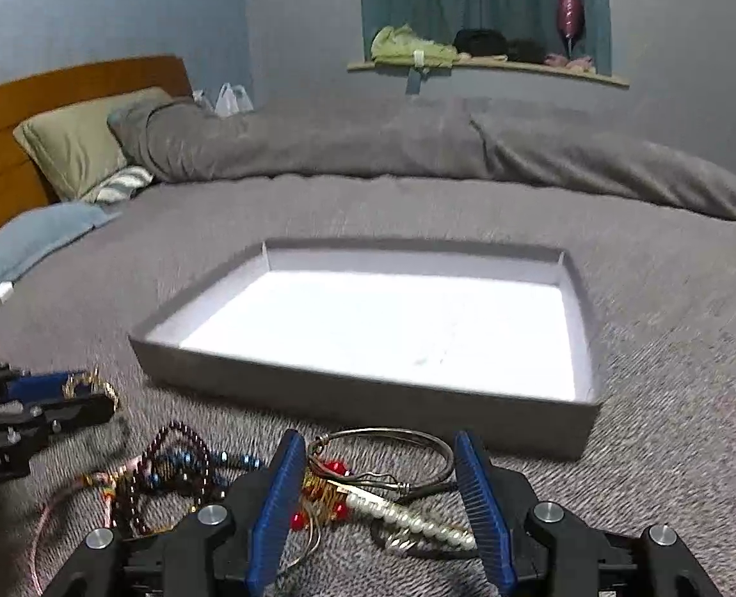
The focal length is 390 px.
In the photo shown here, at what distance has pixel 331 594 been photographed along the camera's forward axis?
11.4 cm

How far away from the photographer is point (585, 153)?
2.027 ft

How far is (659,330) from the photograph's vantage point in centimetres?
24.4

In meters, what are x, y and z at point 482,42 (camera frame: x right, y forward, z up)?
(0.641, 1.874, 1.514)

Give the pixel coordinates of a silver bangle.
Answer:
(414, 436)

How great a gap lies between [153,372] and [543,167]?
2.228ft

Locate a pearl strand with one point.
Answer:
[414, 516]

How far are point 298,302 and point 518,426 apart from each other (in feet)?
0.73

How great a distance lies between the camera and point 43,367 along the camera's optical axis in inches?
11.08

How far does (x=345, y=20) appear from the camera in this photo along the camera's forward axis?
1928 millimetres

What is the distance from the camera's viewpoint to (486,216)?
50.3cm

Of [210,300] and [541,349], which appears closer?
[541,349]

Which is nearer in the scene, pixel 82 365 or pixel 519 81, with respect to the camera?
pixel 82 365

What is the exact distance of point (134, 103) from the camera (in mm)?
1057

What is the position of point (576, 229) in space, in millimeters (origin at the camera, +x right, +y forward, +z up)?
(262, 447, 94)

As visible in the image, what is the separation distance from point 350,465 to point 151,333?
18.6 cm

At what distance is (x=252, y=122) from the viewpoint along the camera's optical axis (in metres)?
1.13

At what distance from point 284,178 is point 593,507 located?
82.6 centimetres

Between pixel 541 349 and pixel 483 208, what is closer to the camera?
pixel 541 349
